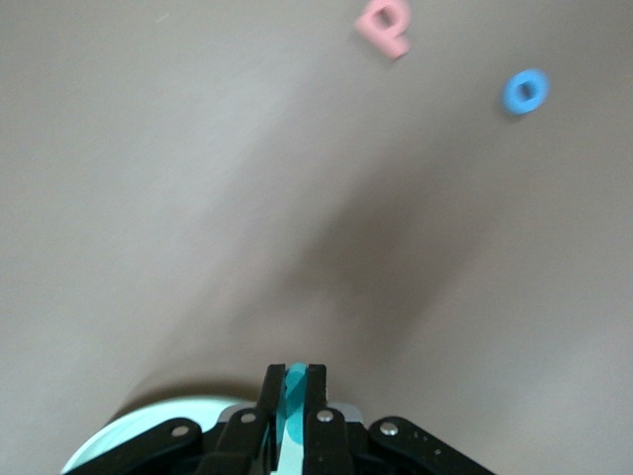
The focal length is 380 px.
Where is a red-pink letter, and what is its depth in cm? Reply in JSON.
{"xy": [386, 19], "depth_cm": 22.6}
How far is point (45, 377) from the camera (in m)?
0.257
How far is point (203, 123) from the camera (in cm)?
23.2
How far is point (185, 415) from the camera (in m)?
0.260
